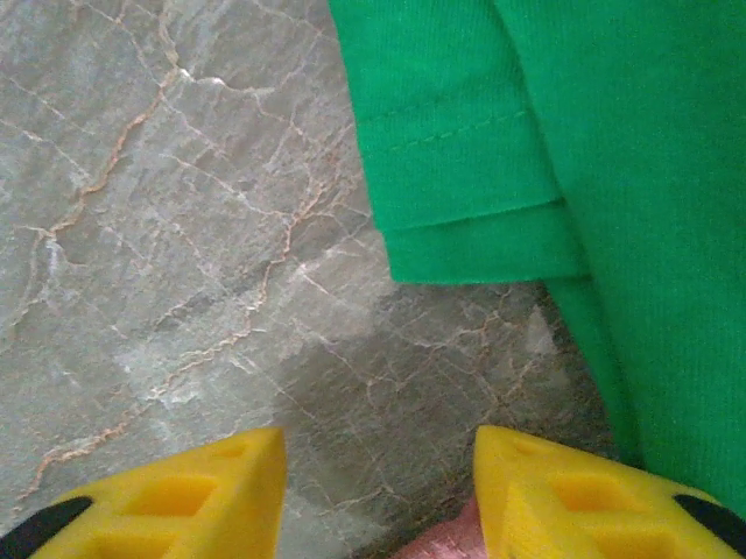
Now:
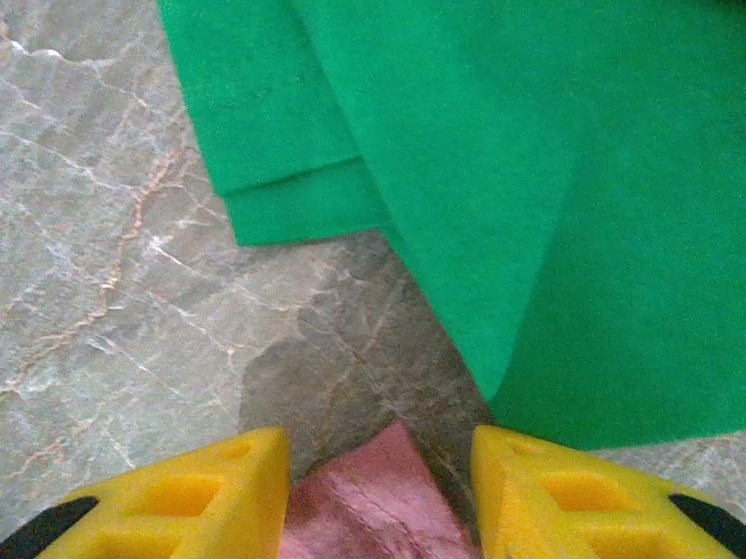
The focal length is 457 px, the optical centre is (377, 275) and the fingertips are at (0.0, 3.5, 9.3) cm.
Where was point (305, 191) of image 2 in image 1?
[479, 234]
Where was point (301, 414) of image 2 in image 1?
[437, 452]
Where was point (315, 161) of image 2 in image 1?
[497, 206]
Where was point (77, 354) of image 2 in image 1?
[219, 371]
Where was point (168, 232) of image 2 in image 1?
[315, 260]
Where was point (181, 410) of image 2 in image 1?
[316, 435]
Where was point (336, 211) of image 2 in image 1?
[510, 257]
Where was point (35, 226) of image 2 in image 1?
[188, 245]
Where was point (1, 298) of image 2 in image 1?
[153, 312]
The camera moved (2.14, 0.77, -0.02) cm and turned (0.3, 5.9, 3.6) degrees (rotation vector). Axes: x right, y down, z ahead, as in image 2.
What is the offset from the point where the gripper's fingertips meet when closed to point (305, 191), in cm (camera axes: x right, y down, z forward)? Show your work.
Match in image 1: (479, 234)
Lens distortion: small
Without the rotation = (479, 234) rotated by (-0.3, -5.9, -3.6) degrees = (428, 232)
Shift in x = 428 − 305 = 123 px
Pixels from centre = 428 − 377 = 51 px
Depth = (focal length × move right − pixels from centre × move ahead) / shift = (457 × 2.14 − 51 × (-0.02)) / 123 = (977.98 − (-1.02)) / 123 = 979 / 123 = 8.0 cm
Right of the camera = (x − centre x) × depth / focal length = (305 − 377) × 8.0 / 457 = -1.3 cm
Down from the camera = (y − centre y) × depth / focal length = (191 − 275) × 8.0 / 457 = -1.5 cm
From the fingertips = (right, down, depth) − fingertips = (-1.3, -1.5, 8.0) − (0.0, 3.5, 9.3) = (-1.3, -5.0, -1.3) cm
Between the fingers? no
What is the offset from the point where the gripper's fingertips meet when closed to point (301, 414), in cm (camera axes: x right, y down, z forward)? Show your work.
Match in image 1: (437, 452)
Lens distortion: small
Without the rotation = (437, 452) rotated by (-0.3, -5.9, -3.6) degrees = (401, 450)
Shift in x = 401 − 301 = 100 px
Pixels from centre = 401 − 377 = 24 px
Depth = (focal length × move right − pixels from centre × move ahead) / shift = (457 × 2.14 − 24 × (-0.02)) / 100 = (977.98 − (-0.48)) / 100 = 978.46 / 100 = 9.8 cm
Right of the camera = (x − centre x) × depth / focal length = (301 − 377) × 9.8 / 457 = -1.6 cm
Down from the camera = (y − centre y) × depth / focal length = (414 − 275) × 9.8 / 457 = 3.0 cm
From the fingertips = (right, down, depth) − fingertips = (-1.6, 3.0, 9.8) − (0.0, 3.5, 9.3) = (-1.6, -0.5, 0.5) cm
Between the fingers? maybe
